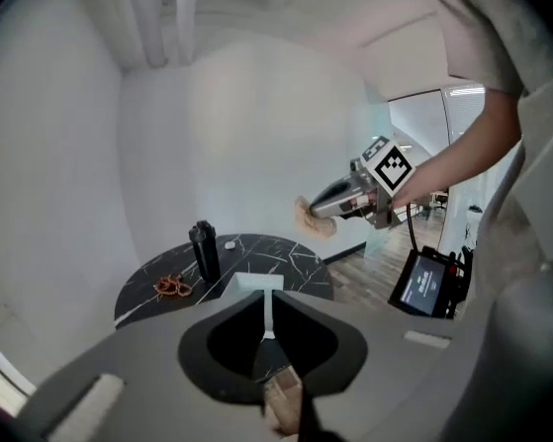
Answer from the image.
The surface at (397, 236) vs the black bottle near (204, 249): is the first one farther from the camera? Yes or no?
yes
Now find how far the surface at (367, 209) is from the black bottle near (204, 249).
44.9 cm
In this picture, how far from the camera is the surface at (375, 115)?
147.9 cm
Depth reading at the surface at (367, 209)?
25.8 cm
In this picture, how far from the camera is the surface at (141, 118)?
62.3 cm
Tell me the distance from the viewpoint to the surface at (283, 89).
97.4 cm
At what distance from the camera does the surface at (199, 127) appear?
81.1 cm
